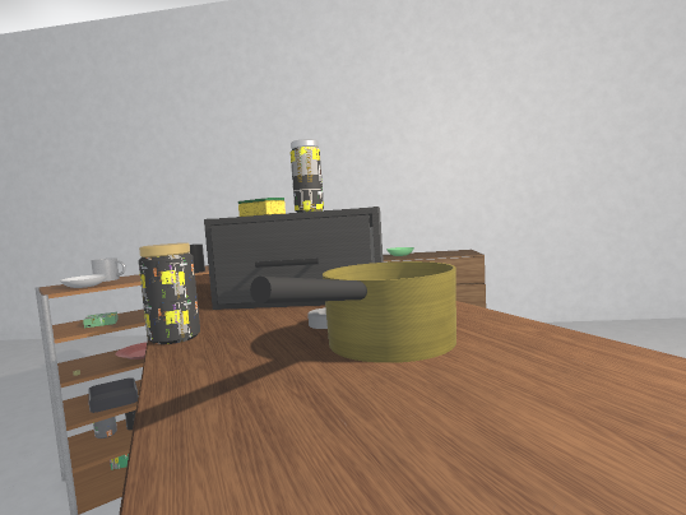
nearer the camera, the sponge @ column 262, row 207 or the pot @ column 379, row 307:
The pot.
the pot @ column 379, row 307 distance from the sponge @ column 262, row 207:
47.2 cm.
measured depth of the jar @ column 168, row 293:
59.6 cm.
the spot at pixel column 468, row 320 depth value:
63.9 cm.
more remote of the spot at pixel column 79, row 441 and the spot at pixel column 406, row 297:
The spot at pixel column 79, row 441.
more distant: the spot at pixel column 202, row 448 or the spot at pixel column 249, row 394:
The spot at pixel column 249, row 394.
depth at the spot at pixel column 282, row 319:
71.9 cm.
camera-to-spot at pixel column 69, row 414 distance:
133.9 cm.
